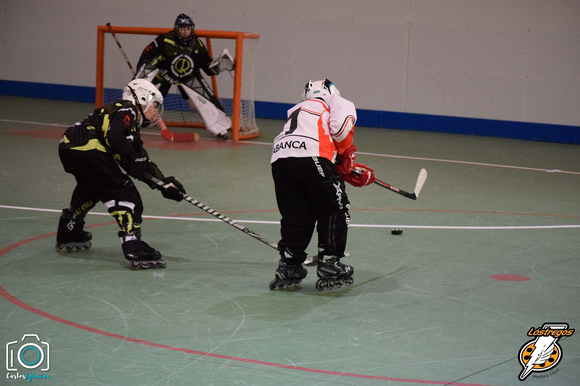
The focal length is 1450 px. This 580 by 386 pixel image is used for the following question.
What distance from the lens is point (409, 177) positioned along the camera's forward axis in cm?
1666

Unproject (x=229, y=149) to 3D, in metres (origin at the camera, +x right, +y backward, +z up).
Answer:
(-0.83, -19.84, 0.59)

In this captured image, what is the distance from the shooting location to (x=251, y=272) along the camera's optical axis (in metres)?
9.24

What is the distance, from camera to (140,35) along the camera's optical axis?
2803 centimetres

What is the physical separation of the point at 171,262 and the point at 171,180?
21.5 inches

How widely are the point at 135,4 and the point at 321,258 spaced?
2038cm

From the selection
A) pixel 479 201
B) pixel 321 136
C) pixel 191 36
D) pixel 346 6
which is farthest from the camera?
pixel 346 6

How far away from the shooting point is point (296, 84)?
27.1 m

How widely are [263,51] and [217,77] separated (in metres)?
1.06

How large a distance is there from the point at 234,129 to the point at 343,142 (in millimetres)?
13269

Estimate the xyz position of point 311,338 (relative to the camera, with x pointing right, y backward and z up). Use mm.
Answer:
(103, -6988, -701)

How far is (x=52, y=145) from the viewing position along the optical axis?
1897 cm

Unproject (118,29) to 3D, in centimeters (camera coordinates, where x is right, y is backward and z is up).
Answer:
(-274, -2311, 261)

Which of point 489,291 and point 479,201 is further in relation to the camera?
point 479,201

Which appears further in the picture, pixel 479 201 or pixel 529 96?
pixel 529 96

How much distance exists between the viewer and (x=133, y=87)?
9570 millimetres

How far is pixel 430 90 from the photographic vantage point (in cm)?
2555

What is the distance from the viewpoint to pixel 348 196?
1411cm

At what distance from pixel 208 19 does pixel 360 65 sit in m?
3.42

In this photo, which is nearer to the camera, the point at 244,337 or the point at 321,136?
the point at 244,337

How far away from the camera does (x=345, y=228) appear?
8.45m

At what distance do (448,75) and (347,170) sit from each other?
1658 cm

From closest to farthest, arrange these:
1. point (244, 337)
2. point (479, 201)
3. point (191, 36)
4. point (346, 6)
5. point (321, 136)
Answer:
point (244, 337)
point (321, 136)
point (479, 201)
point (191, 36)
point (346, 6)
